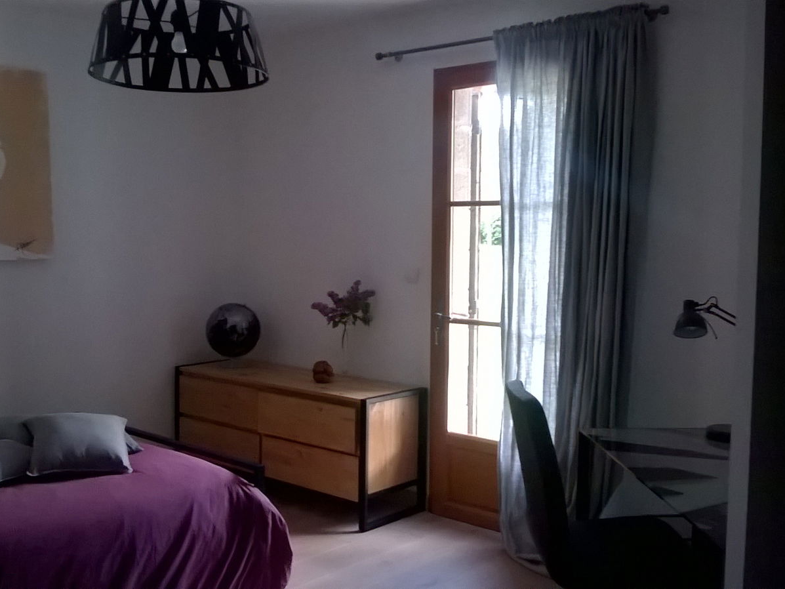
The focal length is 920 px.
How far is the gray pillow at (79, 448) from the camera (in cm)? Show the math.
Opposite edges: (32, 445), (126, 442)
Real size ≈ 37.3 cm
Size in the image = sqrt((126 - 32)^2 + (445 - 442)^2) = 94 px
Distance from the camera = focal length * real size / size in the image = 920 * 37.3 / 94 = 365.1 cm
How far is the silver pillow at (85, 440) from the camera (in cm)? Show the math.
Opposite edges: (32, 445), (126, 442)
Real size ≈ 37.0 cm
Size in the image = sqrt((126 - 32)^2 + (445 - 442)^2) = 94 px
Distance from the camera = focal length * real size / size in the image = 920 * 37.0 / 94 = 362.1 cm
